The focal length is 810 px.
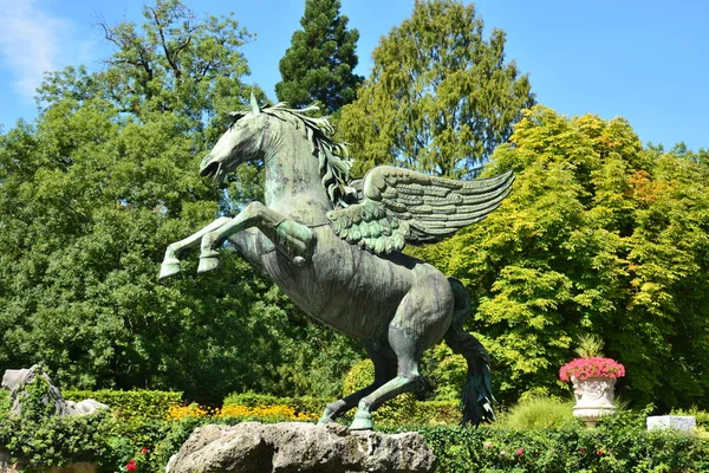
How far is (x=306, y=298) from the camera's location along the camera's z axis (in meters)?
6.18

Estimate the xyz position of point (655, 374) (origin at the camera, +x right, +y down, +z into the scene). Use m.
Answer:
(7.94, 3.64, 21.38)

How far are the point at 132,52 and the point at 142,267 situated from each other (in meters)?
10.8

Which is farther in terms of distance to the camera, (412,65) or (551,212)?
(412,65)

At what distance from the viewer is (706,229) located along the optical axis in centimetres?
2325

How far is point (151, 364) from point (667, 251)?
13864 millimetres

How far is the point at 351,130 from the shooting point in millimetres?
30531

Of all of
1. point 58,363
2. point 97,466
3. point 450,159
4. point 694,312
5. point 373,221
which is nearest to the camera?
point 373,221

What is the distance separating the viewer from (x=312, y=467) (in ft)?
17.7

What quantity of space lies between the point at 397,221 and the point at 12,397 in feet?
25.7

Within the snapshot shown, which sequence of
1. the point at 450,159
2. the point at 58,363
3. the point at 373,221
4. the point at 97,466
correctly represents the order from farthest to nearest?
the point at 450,159 → the point at 58,363 → the point at 97,466 → the point at 373,221

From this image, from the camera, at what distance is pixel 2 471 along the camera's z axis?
9406 millimetres

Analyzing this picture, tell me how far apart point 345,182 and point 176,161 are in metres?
16.6

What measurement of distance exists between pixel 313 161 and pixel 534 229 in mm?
15132

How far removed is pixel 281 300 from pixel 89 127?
25.0ft

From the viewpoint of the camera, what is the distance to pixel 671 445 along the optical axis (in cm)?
977

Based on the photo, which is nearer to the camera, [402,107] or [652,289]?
[652,289]

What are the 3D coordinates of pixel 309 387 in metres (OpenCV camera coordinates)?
(-1.36, 4.49, 24.12)

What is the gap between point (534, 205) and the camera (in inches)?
836

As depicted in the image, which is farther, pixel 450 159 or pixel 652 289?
pixel 450 159

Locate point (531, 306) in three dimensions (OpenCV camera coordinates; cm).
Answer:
(443, 176, 2031)

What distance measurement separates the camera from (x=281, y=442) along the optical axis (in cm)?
539

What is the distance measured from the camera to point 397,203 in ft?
22.0
